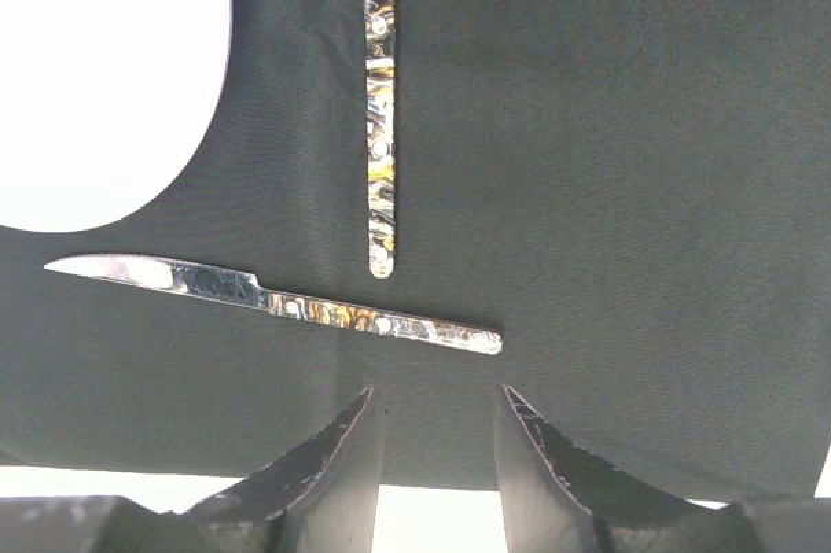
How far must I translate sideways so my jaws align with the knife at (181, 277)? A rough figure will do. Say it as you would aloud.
Left: thirteen centimetres.
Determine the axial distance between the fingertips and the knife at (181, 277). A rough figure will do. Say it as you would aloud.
Eleven centimetres.
